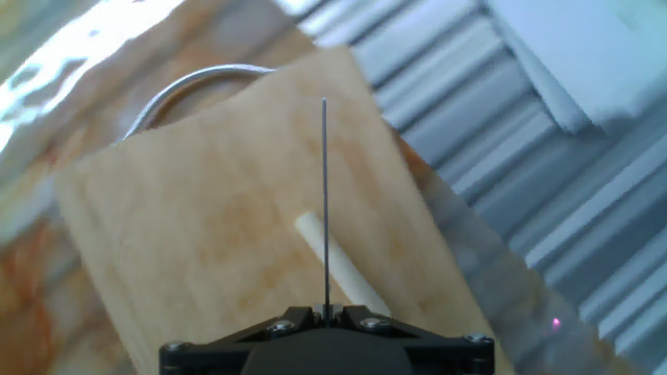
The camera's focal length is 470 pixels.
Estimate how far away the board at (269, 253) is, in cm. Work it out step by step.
True size: about 23.4 cm
Endpoints: (115, 325), (415, 187)
Apparent size = sqrt((415 - 115)^2 + (325 - 187)^2) = 330 px
Distance = focal length * true size / apparent size = 470 * 23.4 / 330 = 33.3 cm
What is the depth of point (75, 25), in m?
0.356
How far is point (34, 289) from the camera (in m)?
0.348
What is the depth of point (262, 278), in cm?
33.8
